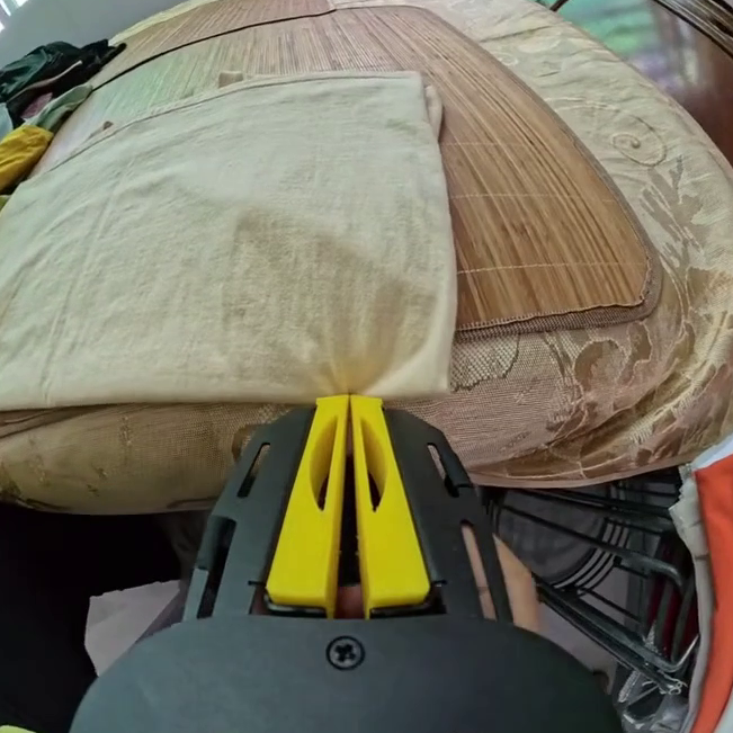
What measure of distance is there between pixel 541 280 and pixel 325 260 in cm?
16.4

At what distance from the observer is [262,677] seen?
33 millimetres

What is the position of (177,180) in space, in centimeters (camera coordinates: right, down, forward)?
(-18.6, -19.6, 25.7)

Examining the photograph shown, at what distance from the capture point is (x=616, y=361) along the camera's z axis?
0.215 meters

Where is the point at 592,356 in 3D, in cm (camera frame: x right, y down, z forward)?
(17.9, -1.3, 21.4)

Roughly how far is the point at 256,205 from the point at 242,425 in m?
0.175

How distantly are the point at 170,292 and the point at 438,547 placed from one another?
0.244 meters

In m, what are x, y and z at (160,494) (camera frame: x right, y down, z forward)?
(-0.190, 0.112, 0.232)

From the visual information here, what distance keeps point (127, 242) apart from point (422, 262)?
26.6 centimetres

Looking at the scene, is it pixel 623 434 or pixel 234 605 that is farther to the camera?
pixel 623 434

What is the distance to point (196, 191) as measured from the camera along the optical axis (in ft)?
0.809

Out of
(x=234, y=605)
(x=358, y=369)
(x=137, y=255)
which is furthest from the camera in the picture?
(x=137, y=255)

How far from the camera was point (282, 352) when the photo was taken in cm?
19.3

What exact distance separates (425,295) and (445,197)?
0.094m

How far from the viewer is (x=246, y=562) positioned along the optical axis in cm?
5.7

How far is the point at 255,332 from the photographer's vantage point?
197 mm

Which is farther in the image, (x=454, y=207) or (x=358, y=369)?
(x=454, y=207)

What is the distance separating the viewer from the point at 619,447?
0.236 metres

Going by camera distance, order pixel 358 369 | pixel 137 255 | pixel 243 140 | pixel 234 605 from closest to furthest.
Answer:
1. pixel 234 605
2. pixel 358 369
3. pixel 137 255
4. pixel 243 140

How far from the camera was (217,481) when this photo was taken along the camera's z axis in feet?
0.728

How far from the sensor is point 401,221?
0.213 meters

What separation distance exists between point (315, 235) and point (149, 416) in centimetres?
17.9
